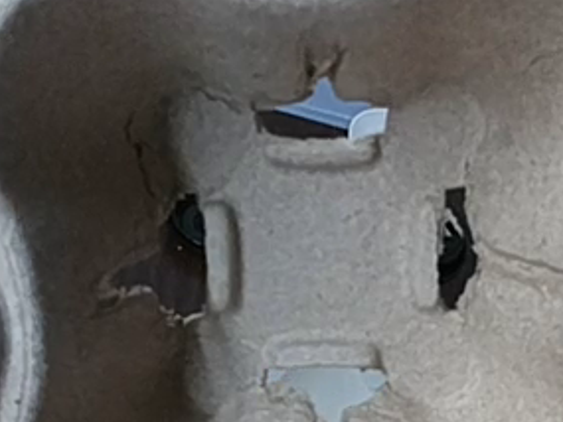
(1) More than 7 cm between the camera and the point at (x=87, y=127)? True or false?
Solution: True
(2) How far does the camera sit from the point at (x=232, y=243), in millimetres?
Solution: Roughly 109 mm
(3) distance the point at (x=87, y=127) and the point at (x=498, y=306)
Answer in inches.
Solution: Roughly 2.7 in
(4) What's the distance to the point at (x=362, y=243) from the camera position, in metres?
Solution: Roughly 0.110 m
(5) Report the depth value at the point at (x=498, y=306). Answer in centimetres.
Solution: Roughly 10.1 cm
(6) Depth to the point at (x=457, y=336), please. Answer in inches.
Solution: Roughly 4.2 in
